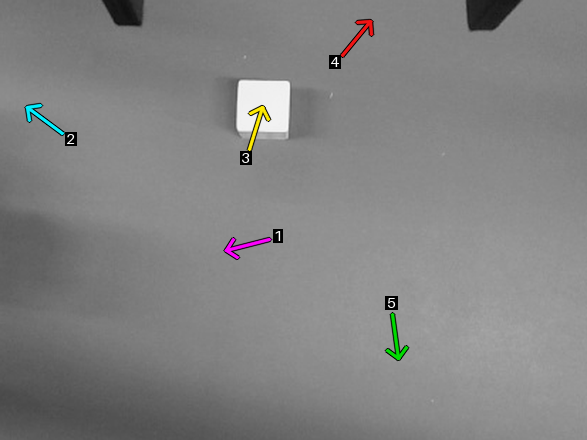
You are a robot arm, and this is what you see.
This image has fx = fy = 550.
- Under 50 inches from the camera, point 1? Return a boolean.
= true
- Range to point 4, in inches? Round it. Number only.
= 23
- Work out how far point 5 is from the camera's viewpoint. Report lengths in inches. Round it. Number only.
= 23
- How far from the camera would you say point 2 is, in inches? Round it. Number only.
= 22
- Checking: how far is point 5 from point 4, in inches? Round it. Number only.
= 14
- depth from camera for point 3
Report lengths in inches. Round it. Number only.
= 21
